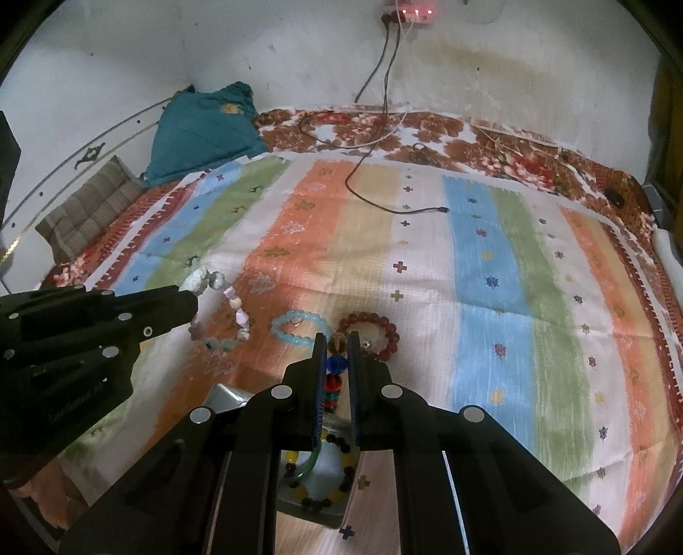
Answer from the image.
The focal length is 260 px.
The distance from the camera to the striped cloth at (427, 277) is 358 millimeters.
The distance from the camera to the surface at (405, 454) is 52 millimeters.
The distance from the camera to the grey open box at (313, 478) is 197 millimeters.
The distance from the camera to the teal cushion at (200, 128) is 668 millimeters.
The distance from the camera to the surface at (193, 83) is 809 millimeters.
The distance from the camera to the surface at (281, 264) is 386 millimeters.
